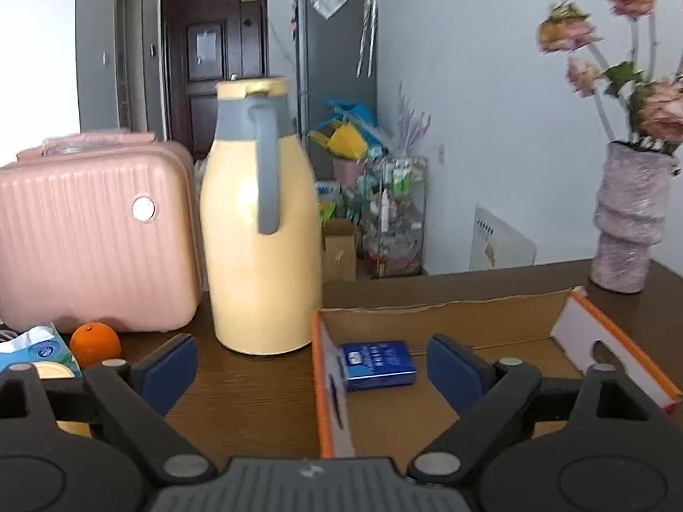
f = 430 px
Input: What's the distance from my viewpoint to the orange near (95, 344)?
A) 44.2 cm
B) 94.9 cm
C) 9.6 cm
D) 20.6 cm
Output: A
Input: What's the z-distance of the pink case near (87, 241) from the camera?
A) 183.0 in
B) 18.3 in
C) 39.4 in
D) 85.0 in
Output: B
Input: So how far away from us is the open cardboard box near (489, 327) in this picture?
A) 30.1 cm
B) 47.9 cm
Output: B
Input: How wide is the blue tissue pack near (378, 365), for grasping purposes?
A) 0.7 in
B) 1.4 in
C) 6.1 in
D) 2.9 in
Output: D
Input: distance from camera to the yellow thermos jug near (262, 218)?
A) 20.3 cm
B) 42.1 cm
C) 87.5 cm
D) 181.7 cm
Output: B
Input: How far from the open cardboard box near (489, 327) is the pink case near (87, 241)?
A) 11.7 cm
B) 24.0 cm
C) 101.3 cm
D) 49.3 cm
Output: D
